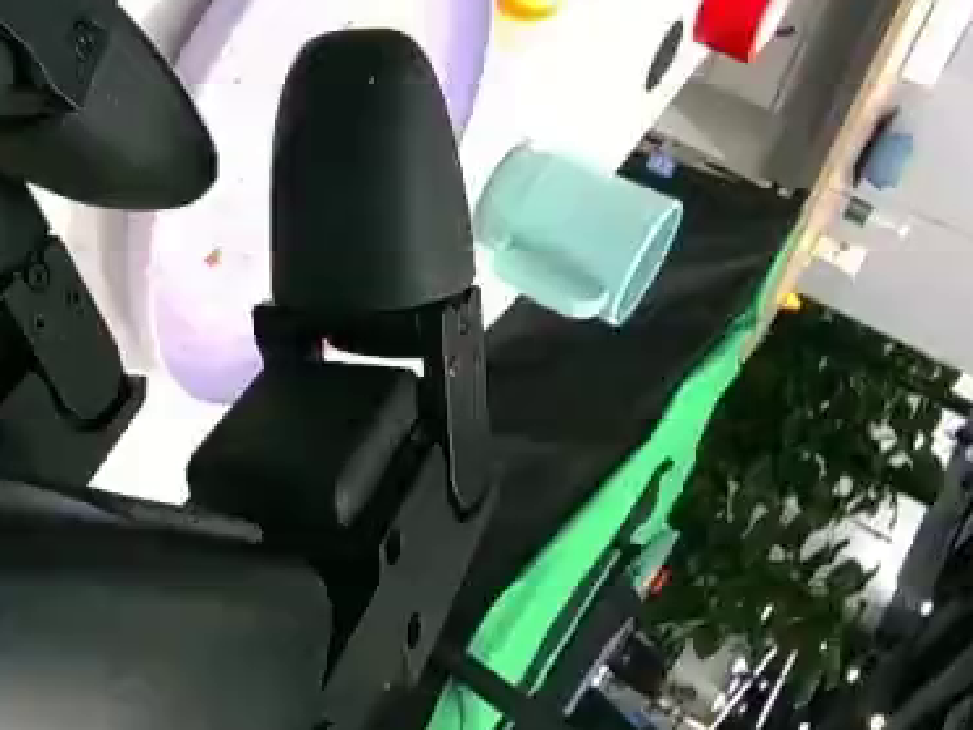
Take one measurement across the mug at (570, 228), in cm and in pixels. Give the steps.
True span ≈ 8.7 cm
Endpoints: (538, 305), (598, 166)
Apparent span = √((598 − 538)² + (305 − 166)²) = 151 px
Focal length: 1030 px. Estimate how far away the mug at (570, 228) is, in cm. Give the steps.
Distance = focal length × true span ÷ apparent span = 1030 × 8.7 ÷ 151 = 59.3 cm
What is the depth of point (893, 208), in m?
2.412
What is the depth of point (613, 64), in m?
0.665
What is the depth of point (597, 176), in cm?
58.2
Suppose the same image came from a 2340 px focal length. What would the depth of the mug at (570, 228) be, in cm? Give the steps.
Distance = focal length × true span ÷ apparent span = 2340 × 8.7 ÷ 151 = 134.8 cm
